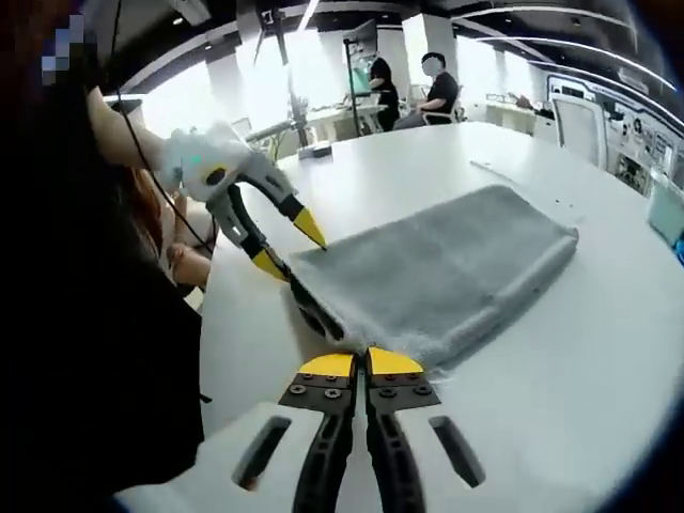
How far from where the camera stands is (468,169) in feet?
1.39

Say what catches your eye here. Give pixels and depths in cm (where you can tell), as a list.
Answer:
- grey towel (444, 271): 20.7 cm
- white table (599, 395)

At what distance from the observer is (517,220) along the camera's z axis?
0.803 ft

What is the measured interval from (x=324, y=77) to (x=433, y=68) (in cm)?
278.9

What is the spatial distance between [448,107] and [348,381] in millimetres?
2386

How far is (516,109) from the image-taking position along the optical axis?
2.04 meters

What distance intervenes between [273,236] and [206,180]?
0.580 feet

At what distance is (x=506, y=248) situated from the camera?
0.21m

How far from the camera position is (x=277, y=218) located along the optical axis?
382mm

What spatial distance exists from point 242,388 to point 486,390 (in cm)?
20.3

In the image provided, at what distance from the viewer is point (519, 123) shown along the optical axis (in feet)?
6.72

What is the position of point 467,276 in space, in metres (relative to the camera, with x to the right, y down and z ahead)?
(0.108, 0.026, 0.197)

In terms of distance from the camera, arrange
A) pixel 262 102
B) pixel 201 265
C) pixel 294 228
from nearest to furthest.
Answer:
pixel 294 228 < pixel 201 265 < pixel 262 102

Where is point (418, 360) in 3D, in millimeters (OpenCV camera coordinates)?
(46, 81, 146)

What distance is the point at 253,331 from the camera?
0.20 metres

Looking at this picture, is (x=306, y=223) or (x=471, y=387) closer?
(x=471, y=387)

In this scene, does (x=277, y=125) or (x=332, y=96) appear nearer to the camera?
(x=277, y=125)

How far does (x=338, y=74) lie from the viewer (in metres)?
3.57
